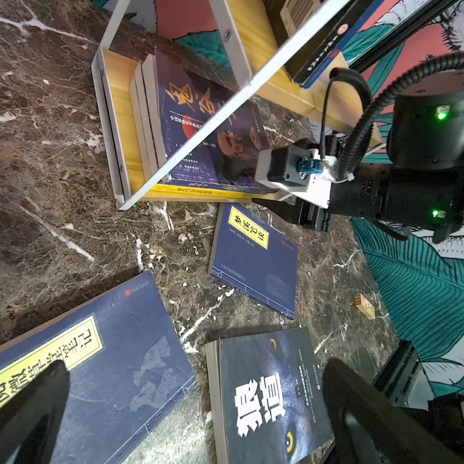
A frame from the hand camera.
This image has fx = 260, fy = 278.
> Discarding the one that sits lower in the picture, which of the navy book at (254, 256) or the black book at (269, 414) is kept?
the navy book
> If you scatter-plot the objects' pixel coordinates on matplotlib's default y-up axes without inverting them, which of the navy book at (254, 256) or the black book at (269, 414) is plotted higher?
the black book
